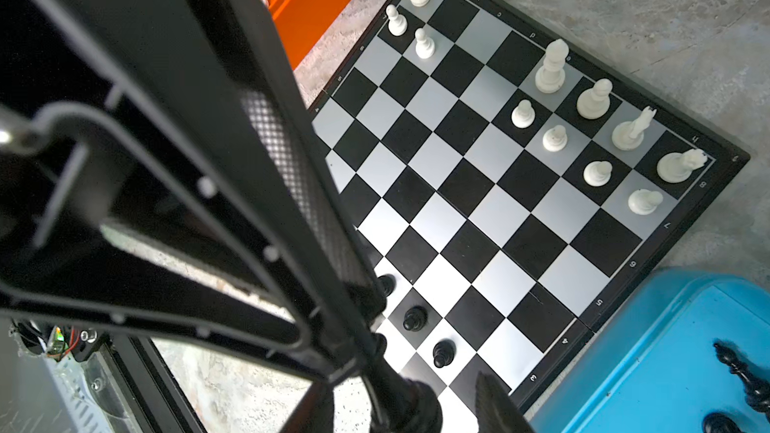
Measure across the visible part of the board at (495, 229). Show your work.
True size ≈ 27.6 cm
Edges: (328, 82), (602, 323)
Size in pixels = √((602 − 328)² + (323 − 82)²) = 365 px
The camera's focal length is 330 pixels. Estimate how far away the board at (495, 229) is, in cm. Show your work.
Depth = focal length × true size / size in pixels = 330 × 27.6 / 365 = 25.0 cm
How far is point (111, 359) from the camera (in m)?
0.35
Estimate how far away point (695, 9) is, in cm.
23.8
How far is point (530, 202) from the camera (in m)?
0.24
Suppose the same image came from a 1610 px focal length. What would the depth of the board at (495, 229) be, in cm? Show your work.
Depth = focal length × true size / size in pixels = 1610 × 27.6 / 365 = 121.7 cm
